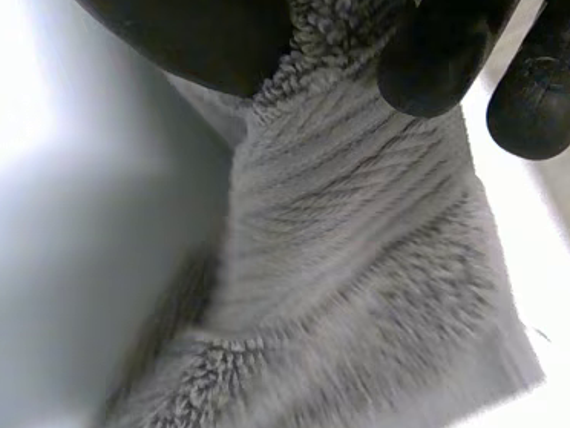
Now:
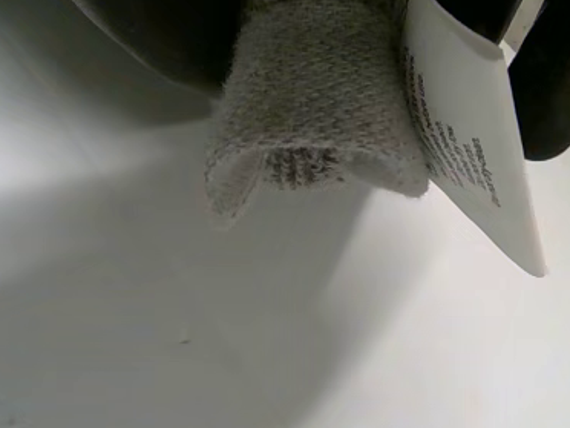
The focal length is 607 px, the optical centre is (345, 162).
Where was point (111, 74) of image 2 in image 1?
[85, 374]
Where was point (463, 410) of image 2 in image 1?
out of view
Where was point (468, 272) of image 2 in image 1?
out of view
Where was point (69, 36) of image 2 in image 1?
[54, 320]
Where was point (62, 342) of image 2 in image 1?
out of view
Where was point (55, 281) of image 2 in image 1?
out of view
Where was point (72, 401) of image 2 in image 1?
out of view
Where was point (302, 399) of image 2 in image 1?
out of view
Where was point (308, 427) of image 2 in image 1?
out of view
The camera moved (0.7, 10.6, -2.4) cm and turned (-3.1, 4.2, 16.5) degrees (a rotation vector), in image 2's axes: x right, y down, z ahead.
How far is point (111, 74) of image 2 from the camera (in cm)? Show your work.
Match in image 1: (85, 374)
Lens distortion: small
Without the rotation = (85, 374) rotated by (3.1, -4.2, -16.5) degrees = (105, 416)
Parallax in y = 416 - 74 = 342 px
Pixels from centre = 416 - 162 = 254 px
Depth = (focal length * move down - pixels from centre * move ahead) / parallax = (607 * 10.6 - 254 * (-2.4)) / 342 = (6434.2 - (-609.6)) / 342 = 7043.8 / 342 = 20.6 cm
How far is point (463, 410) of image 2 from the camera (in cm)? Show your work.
Match in image 1: out of view, so can't triangulate
Depth ≈ 20.2 cm
